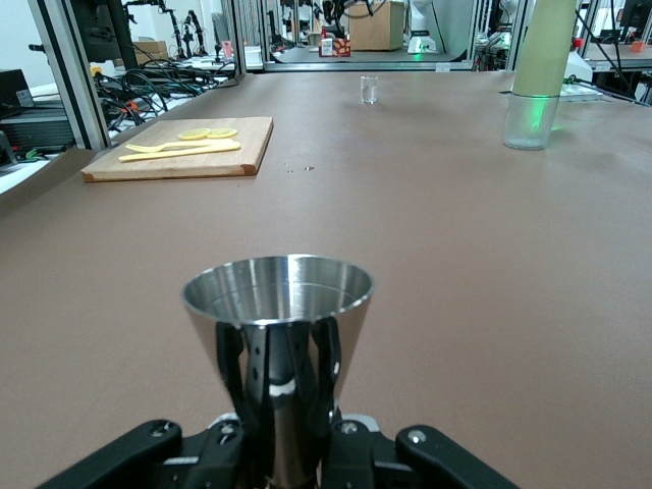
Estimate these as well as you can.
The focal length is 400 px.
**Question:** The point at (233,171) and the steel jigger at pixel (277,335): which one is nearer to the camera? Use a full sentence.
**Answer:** Between the point at (233,171) and the steel jigger at pixel (277,335), the lens is nearest to the steel jigger at pixel (277,335).

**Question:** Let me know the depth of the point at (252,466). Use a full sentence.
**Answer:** From the lens, the point at (252,466) is about 10.0 centimeters away.

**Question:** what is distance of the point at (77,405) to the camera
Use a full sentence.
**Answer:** In camera coordinates, the point at (77,405) has a depth of 21.9 centimeters.

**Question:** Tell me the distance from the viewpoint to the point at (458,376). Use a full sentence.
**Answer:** The distance from the camera to the point at (458,376) is 23.5 centimeters.

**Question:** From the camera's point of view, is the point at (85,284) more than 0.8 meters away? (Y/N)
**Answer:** N

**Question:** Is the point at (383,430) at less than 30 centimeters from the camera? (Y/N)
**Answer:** Y

